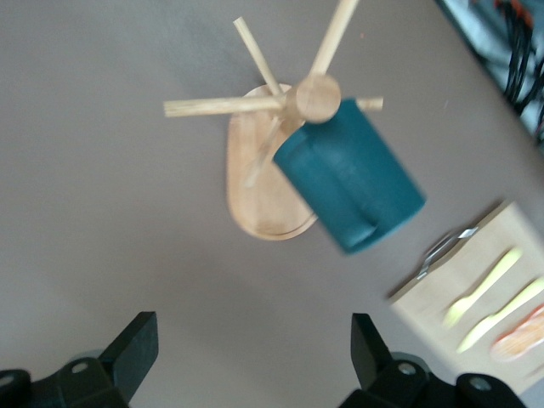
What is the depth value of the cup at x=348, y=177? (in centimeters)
20.6 cm
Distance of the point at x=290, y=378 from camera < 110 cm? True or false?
True
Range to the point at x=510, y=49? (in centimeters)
45.0 cm
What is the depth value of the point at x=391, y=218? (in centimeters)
20.7 cm
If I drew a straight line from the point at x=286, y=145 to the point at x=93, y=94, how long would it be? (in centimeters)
33.3 cm
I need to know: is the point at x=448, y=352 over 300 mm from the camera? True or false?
True
